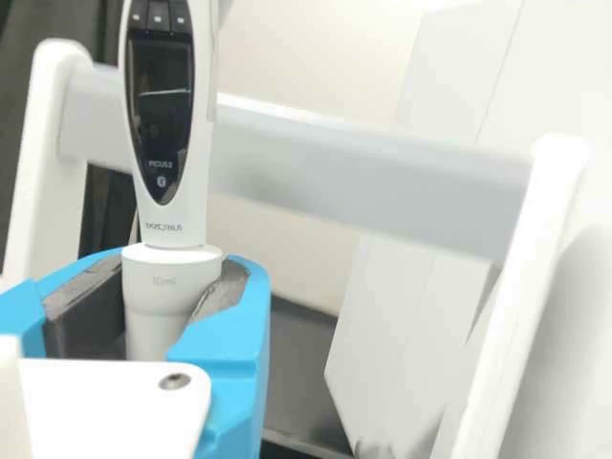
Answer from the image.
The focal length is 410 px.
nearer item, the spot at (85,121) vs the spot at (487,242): the spot at (487,242)
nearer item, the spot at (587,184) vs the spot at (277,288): the spot at (587,184)
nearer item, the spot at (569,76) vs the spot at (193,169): the spot at (193,169)
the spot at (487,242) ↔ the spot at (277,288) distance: 94.5 cm
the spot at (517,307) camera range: 19.3 cm
